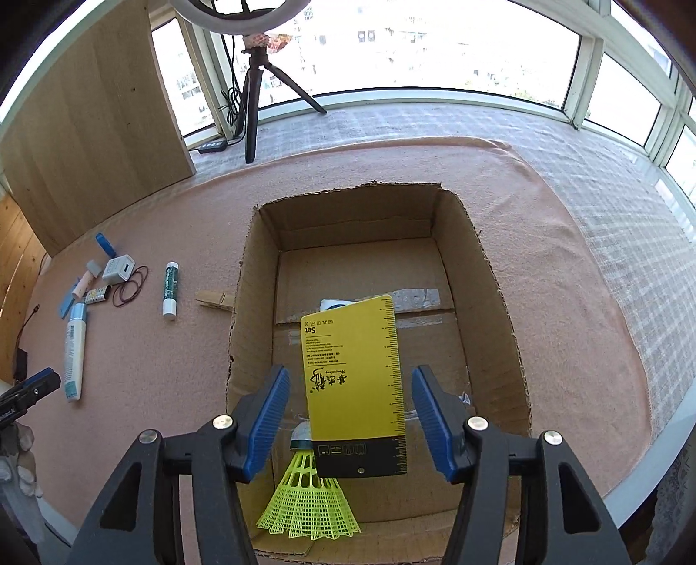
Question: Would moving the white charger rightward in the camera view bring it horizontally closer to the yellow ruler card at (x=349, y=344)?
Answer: yes

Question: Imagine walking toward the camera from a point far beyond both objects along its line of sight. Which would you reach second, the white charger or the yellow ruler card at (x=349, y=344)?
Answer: the yellow ruler card

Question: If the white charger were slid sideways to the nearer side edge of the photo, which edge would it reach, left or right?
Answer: left

